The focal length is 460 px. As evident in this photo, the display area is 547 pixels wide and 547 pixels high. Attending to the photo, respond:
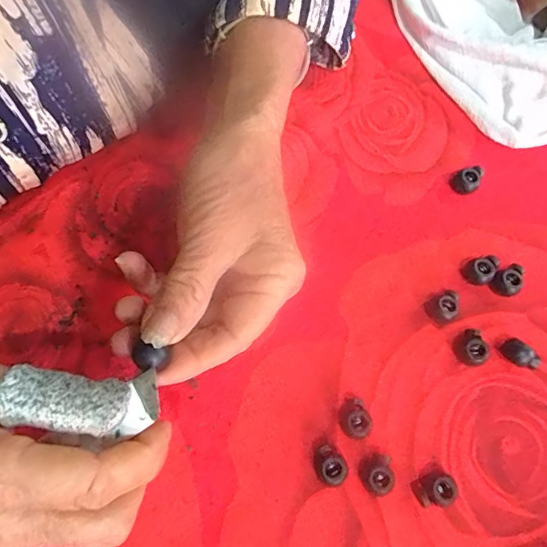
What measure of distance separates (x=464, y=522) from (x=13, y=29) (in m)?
0.302

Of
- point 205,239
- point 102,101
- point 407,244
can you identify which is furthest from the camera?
point 407,244

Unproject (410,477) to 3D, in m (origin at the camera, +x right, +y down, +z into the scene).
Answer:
(0.069, 0.103, 0.230)

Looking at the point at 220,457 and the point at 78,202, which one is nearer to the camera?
the point at 220,457

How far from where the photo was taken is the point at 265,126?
22.0 cm

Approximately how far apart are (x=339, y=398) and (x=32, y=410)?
147mm

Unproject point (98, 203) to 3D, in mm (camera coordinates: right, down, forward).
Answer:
(-103, -41, 266)

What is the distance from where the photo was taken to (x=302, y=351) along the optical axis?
251mm

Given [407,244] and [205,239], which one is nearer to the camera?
[205,239]

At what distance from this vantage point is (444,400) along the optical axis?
0.244 metres

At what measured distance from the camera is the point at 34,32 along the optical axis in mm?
197

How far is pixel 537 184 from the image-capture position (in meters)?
0.295

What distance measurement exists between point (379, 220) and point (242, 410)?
0.138m

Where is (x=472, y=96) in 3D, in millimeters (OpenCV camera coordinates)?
(129, -115, 304)

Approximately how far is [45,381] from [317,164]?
0.658 feet

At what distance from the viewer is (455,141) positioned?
0.301 metres

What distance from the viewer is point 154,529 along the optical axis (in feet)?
0.687

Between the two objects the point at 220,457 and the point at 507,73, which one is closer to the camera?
the point at 220,457

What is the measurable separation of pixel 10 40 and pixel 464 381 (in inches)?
10.63

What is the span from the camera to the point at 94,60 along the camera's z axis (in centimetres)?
22.5

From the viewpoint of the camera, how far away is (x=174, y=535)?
20.9 cm

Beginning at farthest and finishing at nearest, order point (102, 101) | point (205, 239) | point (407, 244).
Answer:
1. point (407, 244)
2. point (102, 101)
3. point (205, 239)

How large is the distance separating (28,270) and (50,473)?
0.130 metres
